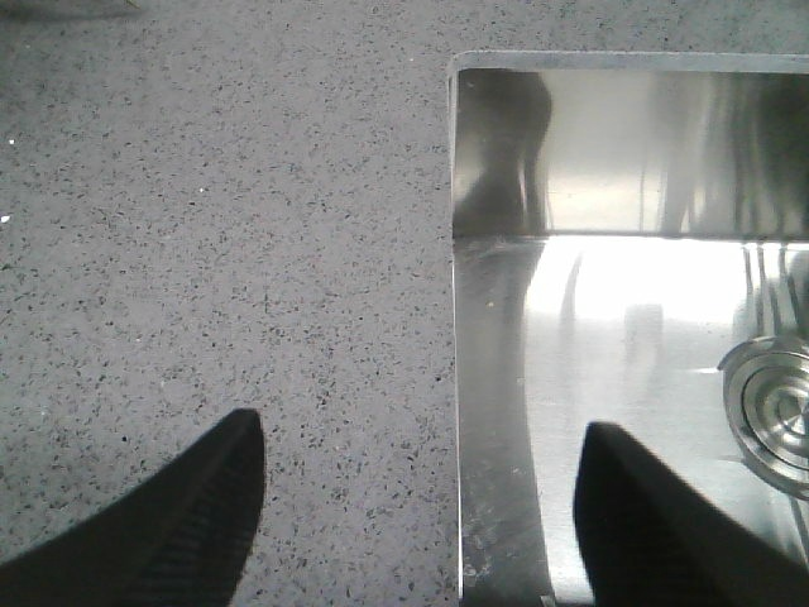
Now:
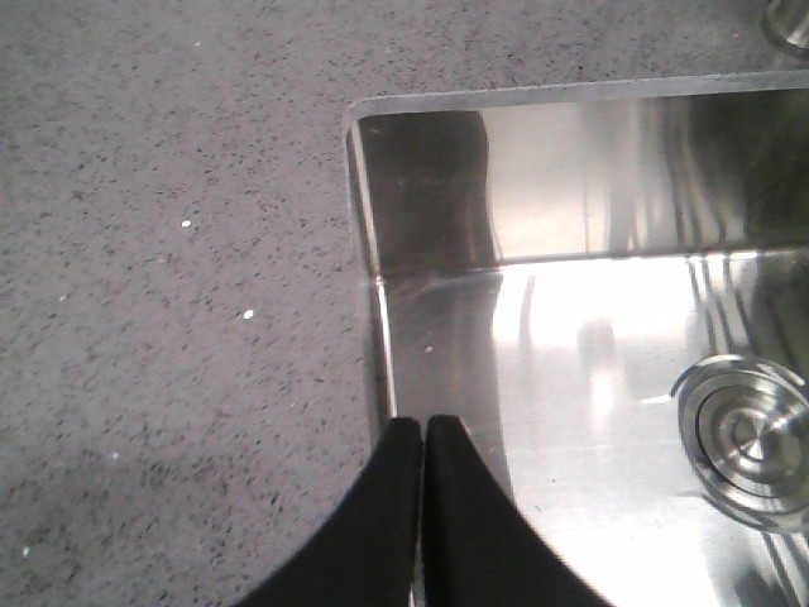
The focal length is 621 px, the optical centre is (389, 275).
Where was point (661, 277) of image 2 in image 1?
[717, 260]
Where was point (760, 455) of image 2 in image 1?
[802, 431]
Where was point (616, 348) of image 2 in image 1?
[668, 320]
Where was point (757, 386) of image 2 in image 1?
[801, 367]
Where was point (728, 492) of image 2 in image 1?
[772, 463]
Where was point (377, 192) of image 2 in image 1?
[461, 147]
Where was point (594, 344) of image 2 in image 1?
[646, 315]
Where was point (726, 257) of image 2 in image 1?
[782, 246]
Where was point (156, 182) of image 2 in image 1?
[280, 107]
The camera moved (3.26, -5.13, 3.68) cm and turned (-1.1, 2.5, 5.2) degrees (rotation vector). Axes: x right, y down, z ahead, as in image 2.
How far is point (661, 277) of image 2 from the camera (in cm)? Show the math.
In image 1: (717, 260)
Lens distortion: small
Without the rotation = (717, 260) rotated by (1.1, -2.5, -5.2) degrees = (680, 221)
Parallax in y = 221 − 277 = -56 px
Pixels from centre = 221 − 275 = -54 px
Depth = (focal length × move down − pixels from centre × move ahead) / parallax = (621 × (-5.13) − (-54) × 3.68) / (-56) = (-3185.73 − (-198.72)) / (-56) = -2987.01 / (-56) = 53.3 cm
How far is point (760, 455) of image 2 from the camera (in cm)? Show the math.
In image 1: (802, 431)
Lens distortion: small
Without the rotation = (802, 431) rotated by (1.1, -2.5, -5.2) degrees = (774, 379)
Parallax in y = 379 − 455 = -76 px
Pixels from centre = 379 − 275 = 104 px
Depth = (focal length × move down − pixels from centre × move ahead) / parallax = (621 × (-5.13) − 104 × 3.68) / (-76) = (-3185.73 − 382.72) / (-76) = -3568.45 / (-76) = 47.0 cm
